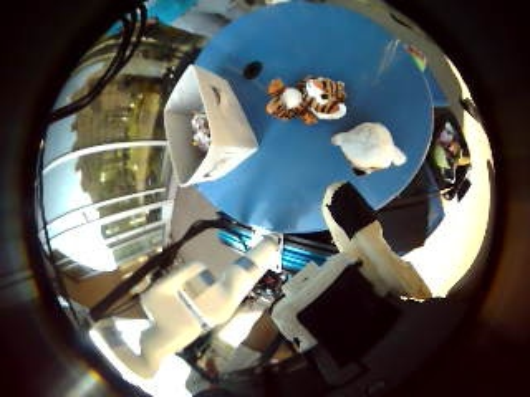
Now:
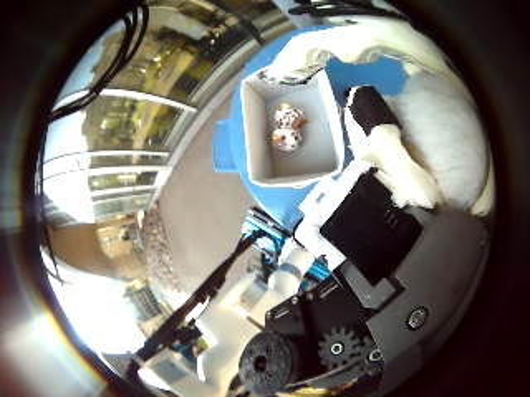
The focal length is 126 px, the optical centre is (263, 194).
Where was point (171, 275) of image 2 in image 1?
hidden
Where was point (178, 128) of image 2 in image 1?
[166, 163]
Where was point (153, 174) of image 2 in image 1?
[158, 211]
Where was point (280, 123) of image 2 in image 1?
[195, 128]
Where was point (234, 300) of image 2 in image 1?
[178, 290]
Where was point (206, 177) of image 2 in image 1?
[202, 200]
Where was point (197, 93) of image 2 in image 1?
hidden
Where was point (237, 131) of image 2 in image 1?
hidden
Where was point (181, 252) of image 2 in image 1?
hidden
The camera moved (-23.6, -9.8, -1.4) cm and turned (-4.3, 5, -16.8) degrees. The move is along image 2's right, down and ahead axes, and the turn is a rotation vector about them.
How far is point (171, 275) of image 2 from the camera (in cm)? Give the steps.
Match in image 1: hidden, so can't triangulate
Depth by eye ≈ 379.4 cm
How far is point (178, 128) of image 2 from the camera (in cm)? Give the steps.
Match in image 1: (166, 163)
Lens distortion: too large to triangulate
Depth by eye ≈ 172.1 cm
